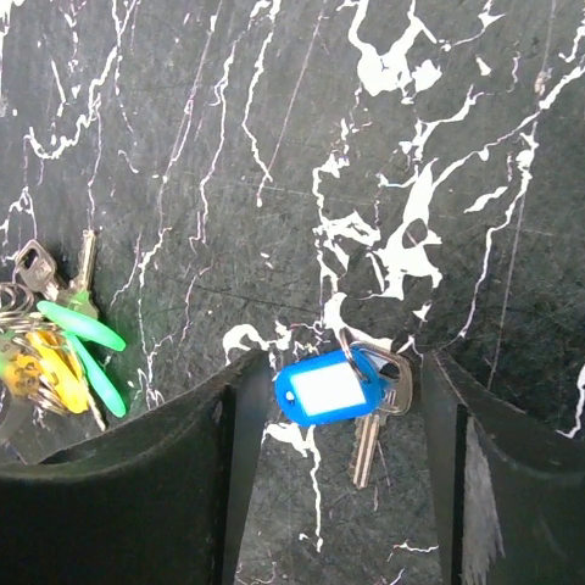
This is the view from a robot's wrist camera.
With respect to the gripper tips, the lateral displacement of the blue key @ (324, 395) is 0.2 inches left.
Moving straight along its axis, the tool tip reaches the level of the yellow key @ (70, 386) after 2.0 inches.
The yellow key @ (70, 386) lies to the gripper's left.
Seen from the camera, the blue key @ (324, 395) lies at a depth of 6.3 inches.
